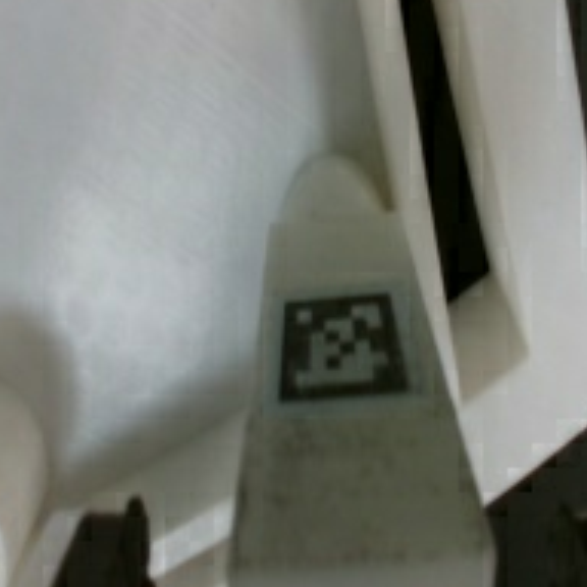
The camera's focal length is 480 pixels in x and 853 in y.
<question>Depth check: which is nearer the camera, the surface at [383, 444] or the surface at [285, 145]? Return JSON.</question>
<answer>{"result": "surface at [383, 444]"}</answer>
<question>checking depth order, the surface at [554, 157] or the surface at [29, 151] nearer the camera? Return JSON.</question>
<answer>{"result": "surface at [554, 157]"}</answer>
<question>What depth would a depth sensor at the camera report for the surface at [188, 243] in centimetres? Return JSON.</question>
<answer>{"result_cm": 14.0}</answer>
<question>I'd like the distance from the camera to the surface at [261, 22]. In centimetres, please. Return JSON.</question>
<answer>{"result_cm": 12.5}</answer>
<question>Depth of the surface at [447, 105] from the viewer in centimetres? Return JSON.</question>
<answer>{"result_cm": 12.8}</answer>
